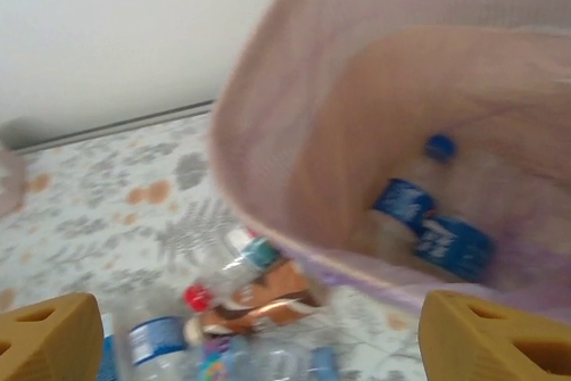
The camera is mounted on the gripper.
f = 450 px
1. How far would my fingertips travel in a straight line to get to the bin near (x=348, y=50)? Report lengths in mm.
308
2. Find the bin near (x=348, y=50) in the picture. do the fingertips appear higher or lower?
Lower
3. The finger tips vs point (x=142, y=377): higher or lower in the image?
Higher
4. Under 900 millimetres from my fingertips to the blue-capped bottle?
Yes
